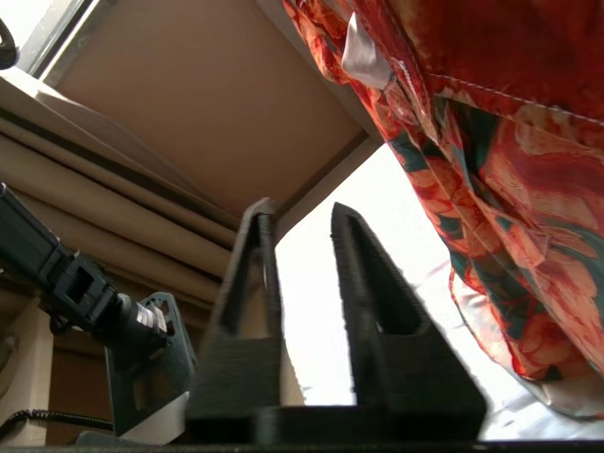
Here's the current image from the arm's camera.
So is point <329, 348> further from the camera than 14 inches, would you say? Yes.
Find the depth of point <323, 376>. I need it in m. Its depth is about 0.729 meters.
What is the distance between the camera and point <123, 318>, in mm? Depth: 610 millimeters.
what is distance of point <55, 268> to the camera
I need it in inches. That's 19.7 inches.
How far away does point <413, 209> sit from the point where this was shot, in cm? Roughly 76.5 centimeters.
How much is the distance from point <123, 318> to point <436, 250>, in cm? Close to 52.5 centimeters.
